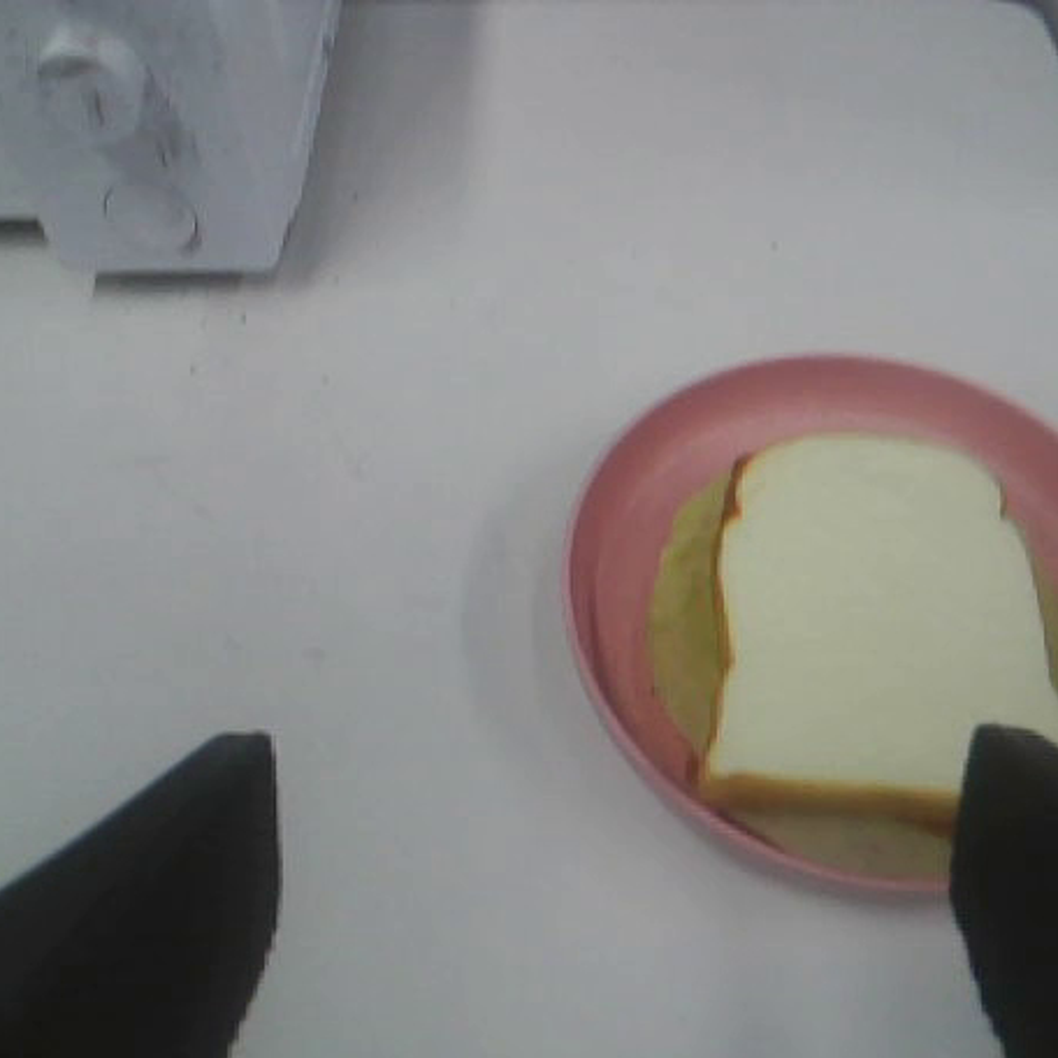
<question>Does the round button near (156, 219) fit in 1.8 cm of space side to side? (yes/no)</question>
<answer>No</answer>
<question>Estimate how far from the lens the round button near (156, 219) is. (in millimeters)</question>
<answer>481</answer>
